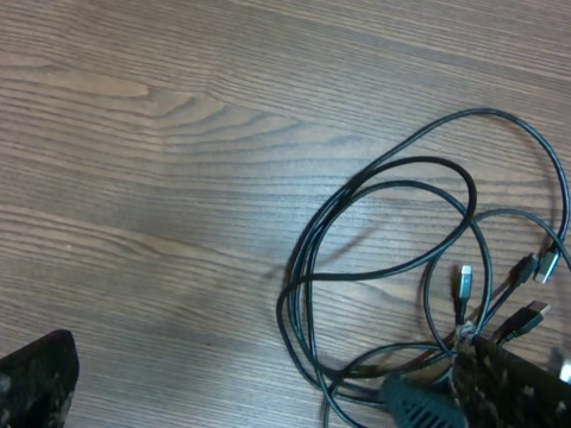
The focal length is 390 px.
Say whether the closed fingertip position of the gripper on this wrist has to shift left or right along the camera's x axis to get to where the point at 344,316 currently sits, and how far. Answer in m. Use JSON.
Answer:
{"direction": "right", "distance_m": 0.055}

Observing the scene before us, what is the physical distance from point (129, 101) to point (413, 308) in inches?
11.78

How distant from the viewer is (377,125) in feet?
1.122

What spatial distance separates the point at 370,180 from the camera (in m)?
0.339

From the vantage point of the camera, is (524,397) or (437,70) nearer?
(524,397)

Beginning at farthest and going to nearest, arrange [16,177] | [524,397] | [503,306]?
[503,306], [16,177], [524,397]

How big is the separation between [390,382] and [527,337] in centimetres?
13.9

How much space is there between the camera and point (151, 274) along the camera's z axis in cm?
31.4

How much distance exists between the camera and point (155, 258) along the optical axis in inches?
12.38

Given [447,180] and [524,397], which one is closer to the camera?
[524,397]

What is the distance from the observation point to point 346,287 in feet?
1.090

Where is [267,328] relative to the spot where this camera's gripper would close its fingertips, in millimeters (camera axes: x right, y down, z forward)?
(-11, 62, 228)

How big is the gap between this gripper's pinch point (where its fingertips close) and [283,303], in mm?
234

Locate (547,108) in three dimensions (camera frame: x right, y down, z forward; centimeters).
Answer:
(24.0, -9.6, 36.2)

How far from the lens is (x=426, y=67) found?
1.149ft

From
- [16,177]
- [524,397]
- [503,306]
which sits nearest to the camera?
[524,397]

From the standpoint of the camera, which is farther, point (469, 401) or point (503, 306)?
point (503, 306)

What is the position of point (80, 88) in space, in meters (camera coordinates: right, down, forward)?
(-0.172, -0.105, 0.314)

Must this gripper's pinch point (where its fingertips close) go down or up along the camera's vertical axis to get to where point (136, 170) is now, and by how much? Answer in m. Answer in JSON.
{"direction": "up", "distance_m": 0.070}

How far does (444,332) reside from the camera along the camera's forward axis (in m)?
0.341

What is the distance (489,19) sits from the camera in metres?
0.359

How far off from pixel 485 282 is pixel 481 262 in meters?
0.018

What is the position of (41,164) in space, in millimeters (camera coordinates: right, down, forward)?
(-201, -41, 307)

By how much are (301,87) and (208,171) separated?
0.109 m

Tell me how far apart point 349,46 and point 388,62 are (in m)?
0.038

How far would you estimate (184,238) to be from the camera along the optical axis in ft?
1.043

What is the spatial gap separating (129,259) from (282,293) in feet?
0.425
